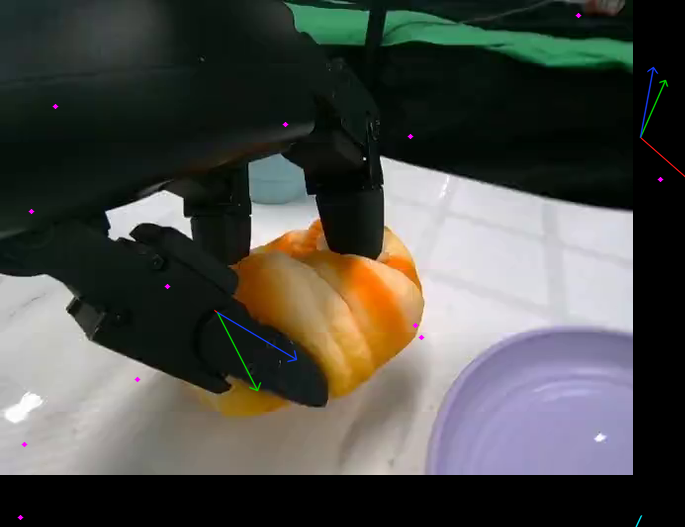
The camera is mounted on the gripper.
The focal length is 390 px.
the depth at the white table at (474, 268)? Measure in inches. 10.8
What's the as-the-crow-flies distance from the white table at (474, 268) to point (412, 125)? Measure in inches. 14.8
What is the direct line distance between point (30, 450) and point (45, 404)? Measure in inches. 0.8
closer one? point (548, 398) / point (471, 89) point (548, 398)
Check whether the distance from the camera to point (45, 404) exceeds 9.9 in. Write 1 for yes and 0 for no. 0
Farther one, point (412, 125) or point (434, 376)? point (412, 125)
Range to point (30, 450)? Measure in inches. 5.9
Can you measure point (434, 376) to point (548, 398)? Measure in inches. 2.0
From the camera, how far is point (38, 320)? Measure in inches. 8.0
